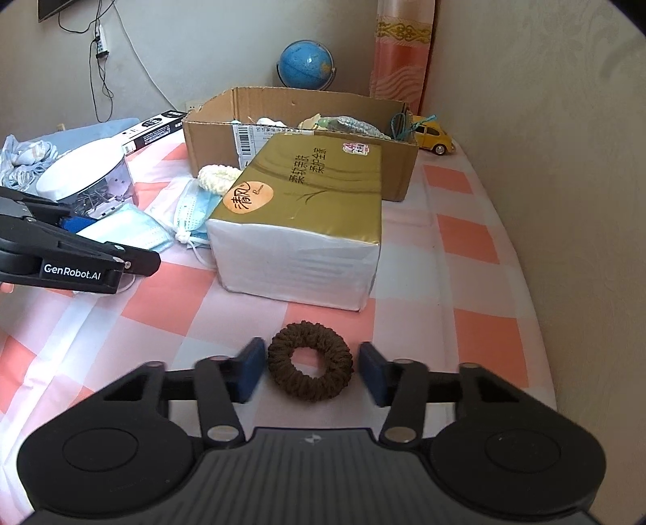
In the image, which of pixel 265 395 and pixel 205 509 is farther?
pixel 265 395

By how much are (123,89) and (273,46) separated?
0.83m

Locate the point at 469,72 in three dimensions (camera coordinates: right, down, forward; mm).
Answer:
(262, -340, 367)

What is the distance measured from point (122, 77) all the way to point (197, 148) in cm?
145.1

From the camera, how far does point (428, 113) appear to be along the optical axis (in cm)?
64.4

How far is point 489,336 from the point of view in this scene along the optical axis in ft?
0.57

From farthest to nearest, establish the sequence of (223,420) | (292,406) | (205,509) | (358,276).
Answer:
(358,276)
(292,406)
(223,420)
(205,509)

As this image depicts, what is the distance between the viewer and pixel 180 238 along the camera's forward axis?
0.684ft

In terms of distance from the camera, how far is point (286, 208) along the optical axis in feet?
0.52

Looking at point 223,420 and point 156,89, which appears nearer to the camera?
point 223,420

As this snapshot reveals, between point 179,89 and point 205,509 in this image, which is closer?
point 205,509

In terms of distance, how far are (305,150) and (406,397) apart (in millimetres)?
188

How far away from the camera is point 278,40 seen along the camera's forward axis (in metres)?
0.93

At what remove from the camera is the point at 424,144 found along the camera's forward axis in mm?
372

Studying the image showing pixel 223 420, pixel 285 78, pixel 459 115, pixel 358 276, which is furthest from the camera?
pixel 285 78

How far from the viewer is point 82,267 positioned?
0.12 meters

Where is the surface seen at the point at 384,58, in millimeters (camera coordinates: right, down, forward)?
(189, -573, 623)

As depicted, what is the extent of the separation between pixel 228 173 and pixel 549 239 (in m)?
0.27

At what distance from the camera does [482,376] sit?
0.252 ft

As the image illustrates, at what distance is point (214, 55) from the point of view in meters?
0.99

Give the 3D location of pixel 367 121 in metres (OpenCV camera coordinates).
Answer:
(0.067, -0.191, 0.334)

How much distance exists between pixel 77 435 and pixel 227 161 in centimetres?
27.6

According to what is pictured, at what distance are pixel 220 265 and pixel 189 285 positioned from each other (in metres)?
0.04
